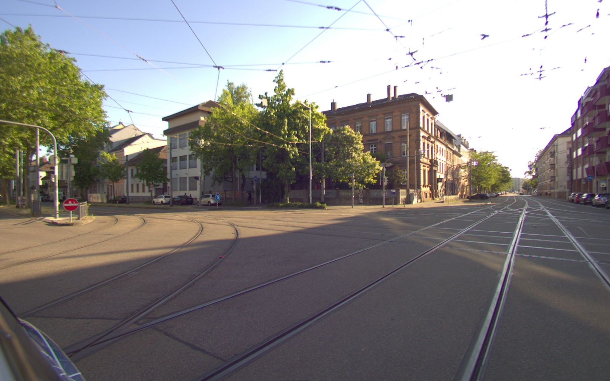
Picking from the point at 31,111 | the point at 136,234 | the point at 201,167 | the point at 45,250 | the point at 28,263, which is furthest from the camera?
the point at 201,167

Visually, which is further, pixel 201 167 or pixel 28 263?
pixel 201 167

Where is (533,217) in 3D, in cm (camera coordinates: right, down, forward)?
(1378, 163, 1870)

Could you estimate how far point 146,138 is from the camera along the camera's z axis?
250ft

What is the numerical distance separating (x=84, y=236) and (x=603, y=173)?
50335mm

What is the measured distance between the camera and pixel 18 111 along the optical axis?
2393 cm

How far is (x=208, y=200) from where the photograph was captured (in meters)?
41.3

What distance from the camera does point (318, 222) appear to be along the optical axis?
1754 centimetres

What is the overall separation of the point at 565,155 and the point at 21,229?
102 m

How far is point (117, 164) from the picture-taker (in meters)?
64.3

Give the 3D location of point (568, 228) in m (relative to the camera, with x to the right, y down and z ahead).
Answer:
(11.16, 1.58, 13.17)

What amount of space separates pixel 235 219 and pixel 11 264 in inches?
528

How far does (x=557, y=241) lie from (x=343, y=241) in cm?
646

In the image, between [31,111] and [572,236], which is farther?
[31,111]

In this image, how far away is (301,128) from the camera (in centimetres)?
3265

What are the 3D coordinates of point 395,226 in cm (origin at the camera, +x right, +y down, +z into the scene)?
(434, 166, 1450)

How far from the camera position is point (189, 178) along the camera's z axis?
5414cm

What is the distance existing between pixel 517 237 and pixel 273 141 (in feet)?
93.8

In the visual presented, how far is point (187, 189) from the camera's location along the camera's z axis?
54.3 metres

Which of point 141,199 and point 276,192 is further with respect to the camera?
point 141,199

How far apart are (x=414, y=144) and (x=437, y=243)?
4156 cm

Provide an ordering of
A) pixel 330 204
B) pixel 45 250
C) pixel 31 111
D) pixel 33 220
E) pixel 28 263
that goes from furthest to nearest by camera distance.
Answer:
pixel 330 204 > pixel 31 111 > pixel 33 220 > pixel 45 250 > pixel 28 263

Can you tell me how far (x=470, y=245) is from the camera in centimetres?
896
